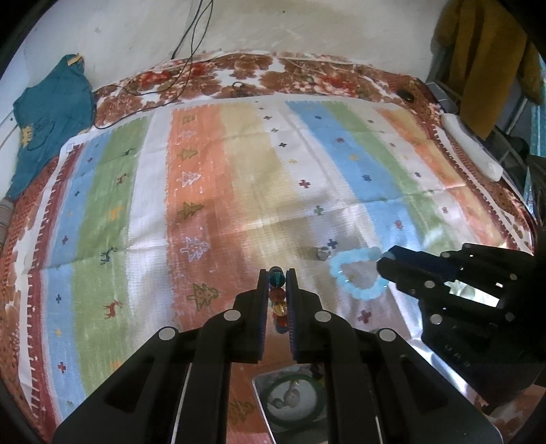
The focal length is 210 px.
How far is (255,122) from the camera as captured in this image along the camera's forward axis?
0.447m

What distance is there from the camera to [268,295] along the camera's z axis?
9.8cm

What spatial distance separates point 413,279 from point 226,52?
35.75 inches

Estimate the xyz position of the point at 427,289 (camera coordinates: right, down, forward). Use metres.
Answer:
(0.092, 0.039, 0.099)

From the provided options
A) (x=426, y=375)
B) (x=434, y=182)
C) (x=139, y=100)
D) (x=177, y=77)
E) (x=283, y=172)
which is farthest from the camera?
(x=177, y=77)

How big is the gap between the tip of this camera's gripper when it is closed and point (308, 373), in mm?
153

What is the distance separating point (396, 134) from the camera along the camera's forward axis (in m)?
0.534

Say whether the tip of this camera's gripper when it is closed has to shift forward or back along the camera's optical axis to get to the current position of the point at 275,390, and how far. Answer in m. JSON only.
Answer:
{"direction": "forward", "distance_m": 0.050}

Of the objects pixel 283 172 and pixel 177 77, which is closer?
pixel 283 172

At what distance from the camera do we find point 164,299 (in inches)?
8.86

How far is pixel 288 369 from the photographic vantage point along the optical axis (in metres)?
0.196

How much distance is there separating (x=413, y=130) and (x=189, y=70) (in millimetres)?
848

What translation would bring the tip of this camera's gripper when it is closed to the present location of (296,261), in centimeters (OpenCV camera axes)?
(2.7, 1.3, 14.8)

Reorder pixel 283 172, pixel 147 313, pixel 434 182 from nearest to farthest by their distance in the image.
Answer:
1. pixel 147 313
2. pixel 283 172
3. pixel 434 182

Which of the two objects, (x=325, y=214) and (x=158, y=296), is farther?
(x=325, y=214)

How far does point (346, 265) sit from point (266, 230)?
0.406 ft

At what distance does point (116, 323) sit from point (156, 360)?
0.237 meters

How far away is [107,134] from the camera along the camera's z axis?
0.394m

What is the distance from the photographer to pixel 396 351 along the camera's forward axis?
5.5 centimetres

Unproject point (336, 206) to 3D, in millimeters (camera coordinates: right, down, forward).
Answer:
(98, -32, 333)

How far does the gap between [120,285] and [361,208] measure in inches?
15.52

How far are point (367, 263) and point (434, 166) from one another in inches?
17.85

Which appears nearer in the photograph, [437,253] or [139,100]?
[437,253]

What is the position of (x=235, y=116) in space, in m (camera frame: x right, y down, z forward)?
(-0.101, -0.264, 0.455)

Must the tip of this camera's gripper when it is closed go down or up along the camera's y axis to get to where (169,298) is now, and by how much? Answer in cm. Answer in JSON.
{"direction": "down", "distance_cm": 5.7}

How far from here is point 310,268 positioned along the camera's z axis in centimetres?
27.6

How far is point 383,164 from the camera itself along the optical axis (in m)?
0.425
